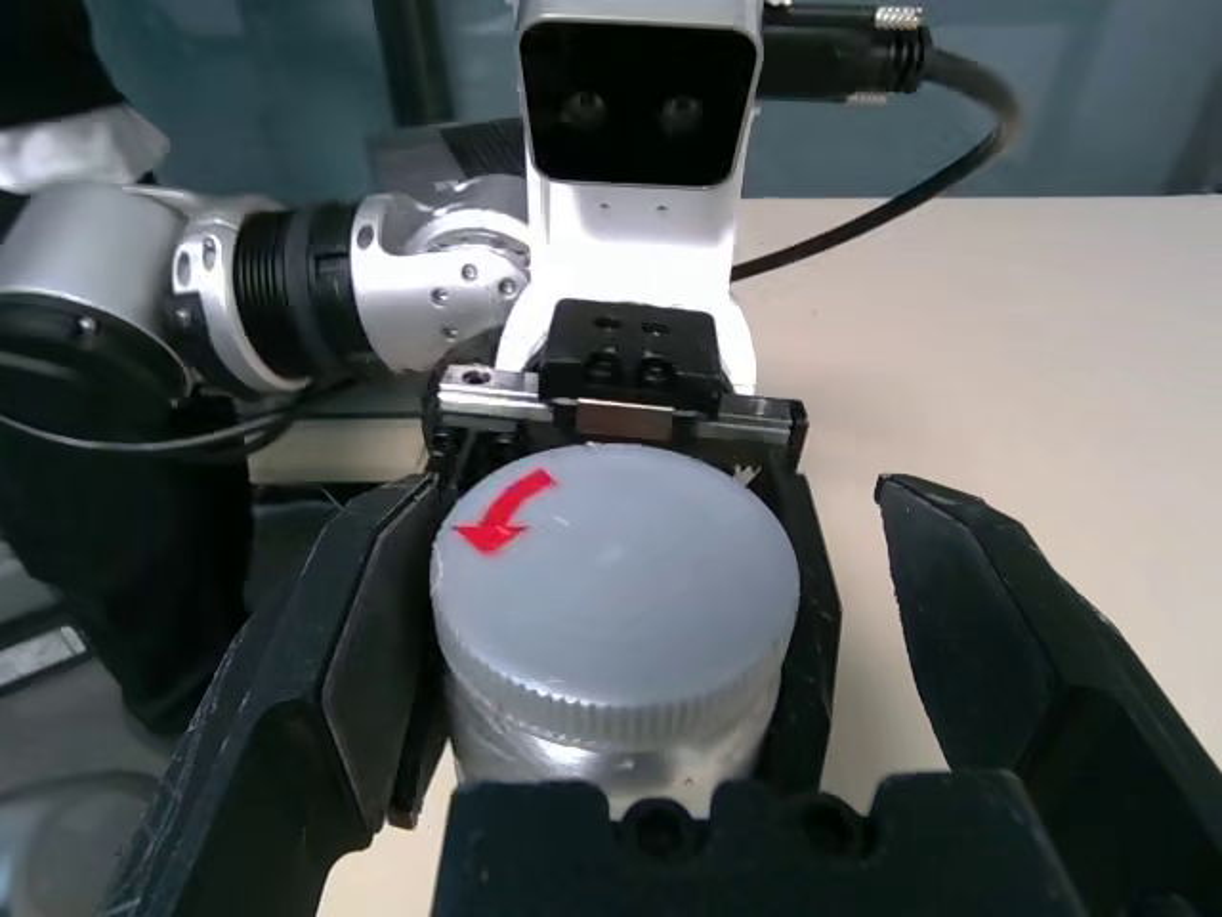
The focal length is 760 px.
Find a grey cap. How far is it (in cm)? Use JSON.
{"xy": [617, 606], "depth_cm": 9.6}
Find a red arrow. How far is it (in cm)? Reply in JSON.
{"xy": [493, 530], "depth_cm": 10.7}
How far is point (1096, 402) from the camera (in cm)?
42.4
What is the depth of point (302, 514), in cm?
157.9
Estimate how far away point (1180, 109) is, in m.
1.35
